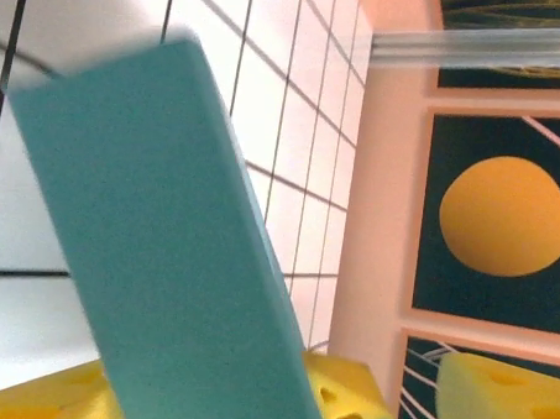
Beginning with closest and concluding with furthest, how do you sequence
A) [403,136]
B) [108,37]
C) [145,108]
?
[145,108], [108,37], [403,136]

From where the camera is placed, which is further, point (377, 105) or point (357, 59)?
point (377, 105)

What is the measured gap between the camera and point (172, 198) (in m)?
0.069

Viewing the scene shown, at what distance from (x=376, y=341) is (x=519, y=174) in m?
0.331

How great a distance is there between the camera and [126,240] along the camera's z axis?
2.71 inches

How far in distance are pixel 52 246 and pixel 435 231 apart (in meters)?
0.612

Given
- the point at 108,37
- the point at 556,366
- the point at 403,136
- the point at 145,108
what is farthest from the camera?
the point at 403,136

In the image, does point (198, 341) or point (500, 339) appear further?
point (500, 339)

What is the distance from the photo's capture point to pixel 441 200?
754 mm

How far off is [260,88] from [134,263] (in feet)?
1.291

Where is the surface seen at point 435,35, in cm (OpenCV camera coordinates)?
(24.3, -27.2, 75.2)

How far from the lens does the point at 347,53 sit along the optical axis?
67.1cm

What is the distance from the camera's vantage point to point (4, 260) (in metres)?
0.227

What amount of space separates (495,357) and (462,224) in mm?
197

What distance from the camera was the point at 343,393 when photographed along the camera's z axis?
6.98 inches

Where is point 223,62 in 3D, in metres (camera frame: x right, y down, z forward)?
(-0.045, -0.116, 0.381)

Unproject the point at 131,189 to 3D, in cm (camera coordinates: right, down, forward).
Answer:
(-2.1, -0.3, 6.9)

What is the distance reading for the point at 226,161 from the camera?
0.066m

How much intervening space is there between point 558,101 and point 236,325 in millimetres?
789

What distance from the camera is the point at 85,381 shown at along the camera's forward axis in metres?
0.078

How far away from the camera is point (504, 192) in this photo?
2.381ft

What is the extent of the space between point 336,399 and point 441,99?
0.686 meters

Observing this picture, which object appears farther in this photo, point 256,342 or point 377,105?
point 377,105
